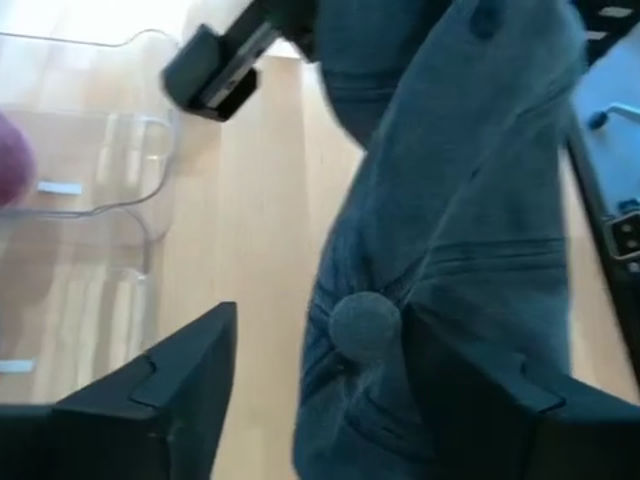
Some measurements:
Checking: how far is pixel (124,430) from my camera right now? Estimated at 4.3 cm.
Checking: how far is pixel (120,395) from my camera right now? Estimated at 5.8 cm.
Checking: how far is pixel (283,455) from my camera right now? Estimated at 35.7 cm.
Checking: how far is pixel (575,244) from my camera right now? Estimated at 51.5 cm.
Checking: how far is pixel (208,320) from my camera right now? Estimated at 8.8 cm.
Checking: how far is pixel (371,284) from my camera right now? Estimated at 10.2 cm.
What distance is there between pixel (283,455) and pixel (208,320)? Estimated: 31.6 cm.
